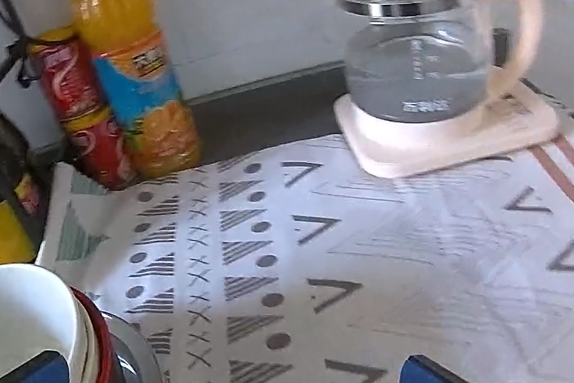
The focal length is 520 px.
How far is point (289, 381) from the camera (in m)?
0.36
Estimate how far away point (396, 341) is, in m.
0.36
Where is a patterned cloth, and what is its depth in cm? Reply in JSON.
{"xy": [280, 279], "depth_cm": 44.2}
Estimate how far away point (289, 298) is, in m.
0.42
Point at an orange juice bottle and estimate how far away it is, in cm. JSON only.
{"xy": [111, 1], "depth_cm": 47.6}
